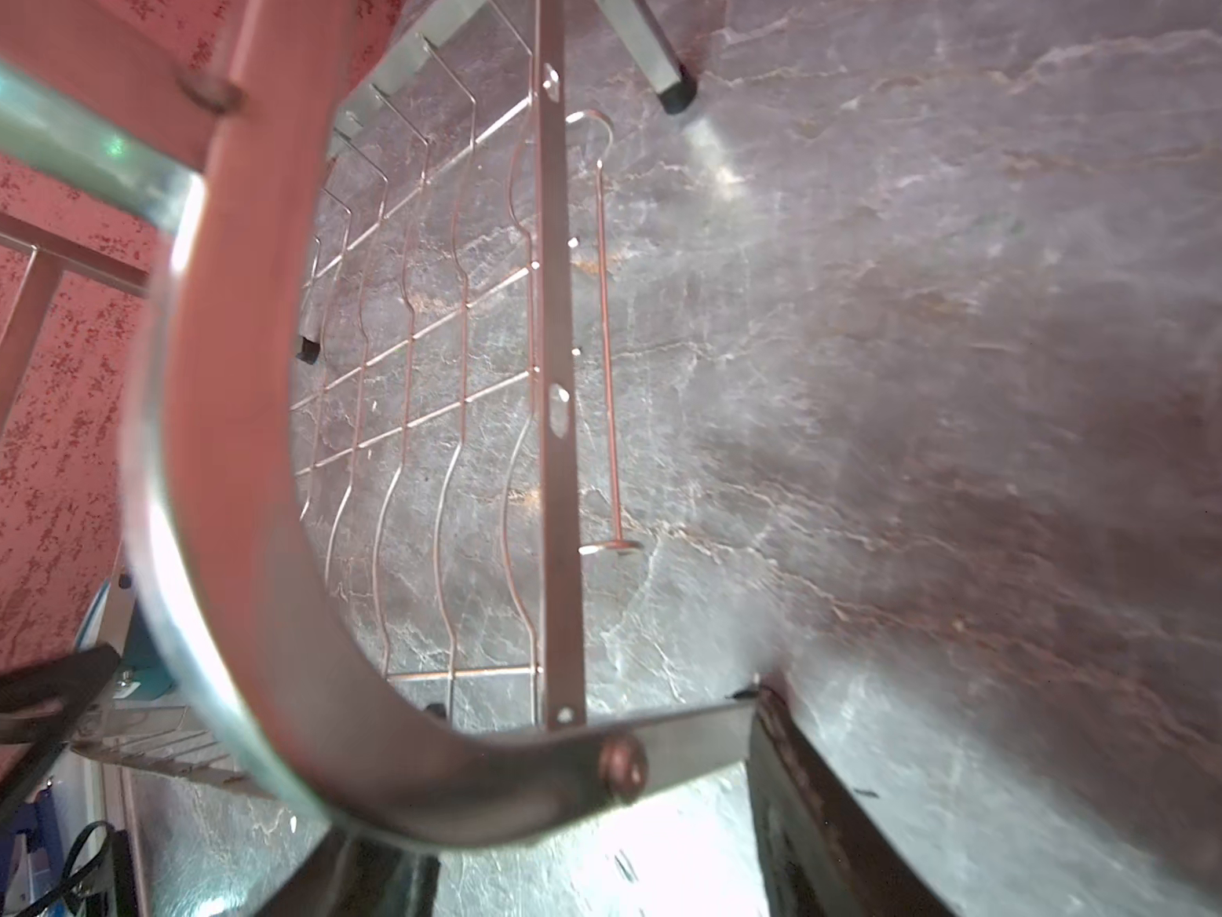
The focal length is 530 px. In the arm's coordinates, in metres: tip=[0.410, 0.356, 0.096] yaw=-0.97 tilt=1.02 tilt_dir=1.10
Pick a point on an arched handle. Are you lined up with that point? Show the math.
Arched handle: at (216, 464)
Spot straight below the gripper: (587, 735)
Offset right in the picture ~ 0.008 m (measured parallel to the ground, though from here the point appears left of the landing spot)
Offset up in the picture ~ 0.028 m
Picture right, in the arm's axes = (cos(yaw), sin(yaw)) = (cos(-0.97), sin(-0.97)) = (0.565, -0.825)
Picture up, in the arm's axes = (-sin(yaw), cos(yaw)) = (0.825, 0.565)
Move = offset right * picture right + offset up * picture up = 0.008 * (0.565, -0.825) + 0.028 * (0.825, 0.565) = (0.028, 0.009) m
Target = tip + move = (0.410, 0.356) + (0.028, 0.009) = (0.438, 0.365) m
Length of the move = sqrt(0.028**2 + 0.009**2) = 0.029 m
Lined up (within 0.02 m)? 0.029 >= 0.02, so no
